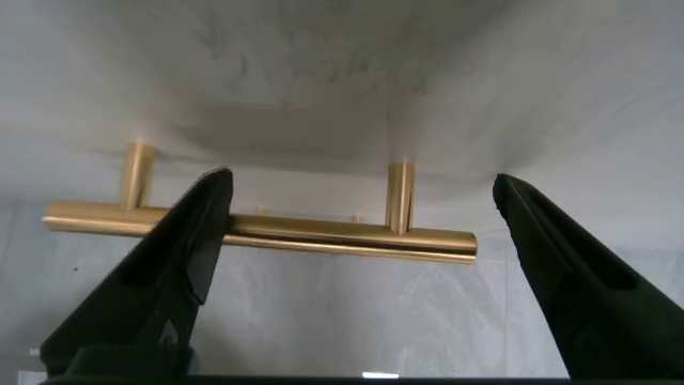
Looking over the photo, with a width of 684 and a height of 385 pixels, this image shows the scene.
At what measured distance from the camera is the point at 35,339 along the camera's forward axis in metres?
0.521

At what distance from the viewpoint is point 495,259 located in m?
0.540

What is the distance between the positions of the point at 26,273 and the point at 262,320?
37.6cm

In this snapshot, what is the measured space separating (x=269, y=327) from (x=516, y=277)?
38.3 centimetres

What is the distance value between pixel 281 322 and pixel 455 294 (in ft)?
0.874

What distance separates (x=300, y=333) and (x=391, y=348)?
136 mm

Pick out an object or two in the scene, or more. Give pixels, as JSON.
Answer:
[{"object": "drawer handle", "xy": [266, 230]}]

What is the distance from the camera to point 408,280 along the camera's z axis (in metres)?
0.534

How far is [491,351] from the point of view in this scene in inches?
20.21

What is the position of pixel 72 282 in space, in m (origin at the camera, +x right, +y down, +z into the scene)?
(-0.413, 0.144, 0.536)

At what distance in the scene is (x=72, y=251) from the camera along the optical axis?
544 millimetres

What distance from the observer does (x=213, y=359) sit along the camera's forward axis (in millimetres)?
514

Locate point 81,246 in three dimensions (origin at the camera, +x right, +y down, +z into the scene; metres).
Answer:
(-0.405, 0.089, 0.546)

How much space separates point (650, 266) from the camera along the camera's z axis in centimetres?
54.4

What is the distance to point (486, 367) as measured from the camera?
0.509 meters
